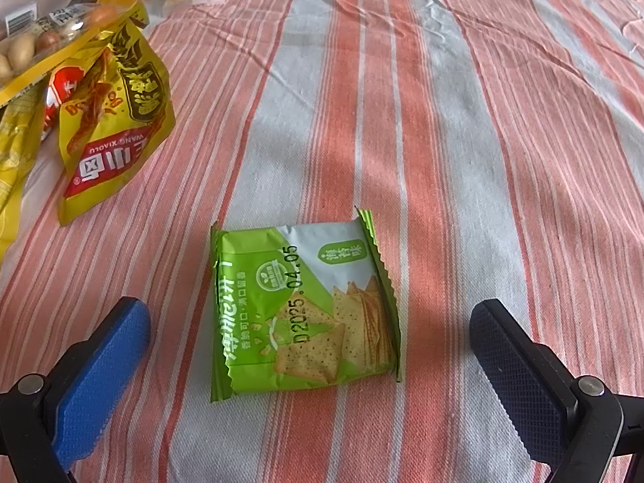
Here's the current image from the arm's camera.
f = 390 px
1. Hey, how would you shift the green cracker packet at column 305, row 313 so it ends up where the pink striped cloth at column 542, row 146 is? Use the camera's left/right, up/down and forward/back.
1: 11.1 centimeters left / 5.5 centimeters down / 5.1 centimeters forward
2: 11.1 centimeters left / 5.5 centimeters up / 5.1 centimeters forward
3: 11.1 centimeters right / 5.5 centimeters up / 5.1 centimeters forward
4: 11.1 centimeters right / 5.5 centimeters down / 5.1 centimeters forward
3: 11.1 centimeters right / 5.5 centimeters up / 5.1 centimeters forward
2. Estimate the width of the green cracker packet: is it above 4 centimeters?
1: Yes
2: No
1: Yes
